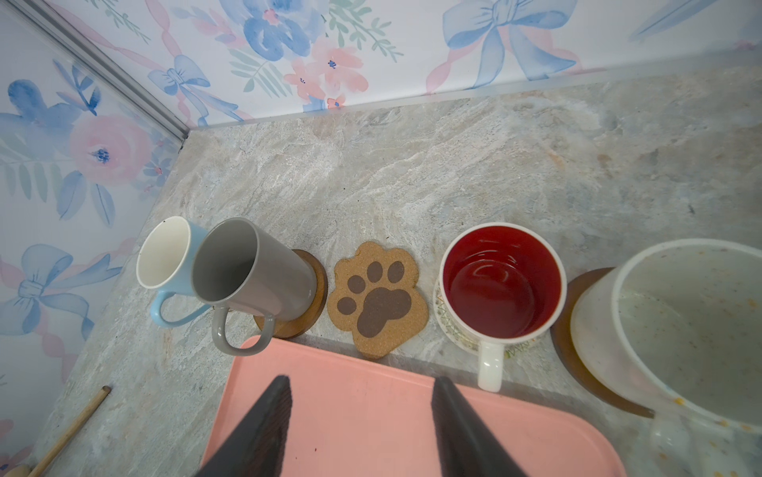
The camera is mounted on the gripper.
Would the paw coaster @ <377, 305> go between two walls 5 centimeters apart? No.
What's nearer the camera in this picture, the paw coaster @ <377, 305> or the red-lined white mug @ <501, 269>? The red-lined white mug.
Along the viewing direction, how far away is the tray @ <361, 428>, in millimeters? 268 millimeters.
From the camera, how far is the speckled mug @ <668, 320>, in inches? 8.2 inches.
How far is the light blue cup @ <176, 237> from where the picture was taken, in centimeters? 34.8 centimeters.
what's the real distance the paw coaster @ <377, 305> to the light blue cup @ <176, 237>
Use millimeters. 271 millimeters.
